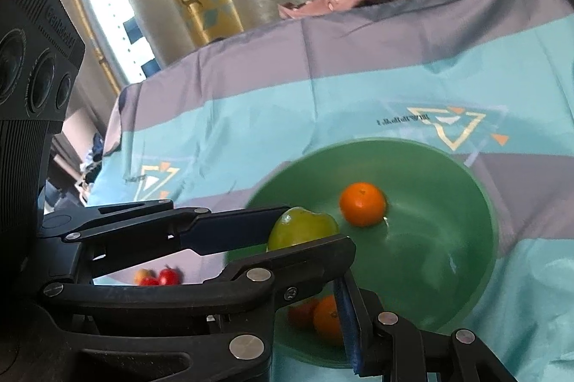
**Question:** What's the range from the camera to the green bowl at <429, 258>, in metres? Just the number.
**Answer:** 0.21

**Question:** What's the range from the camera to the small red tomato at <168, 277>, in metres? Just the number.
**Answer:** 0.28

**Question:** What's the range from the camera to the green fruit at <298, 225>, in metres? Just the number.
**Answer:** 0.11

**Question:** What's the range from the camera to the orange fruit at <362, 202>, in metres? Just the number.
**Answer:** 0.25

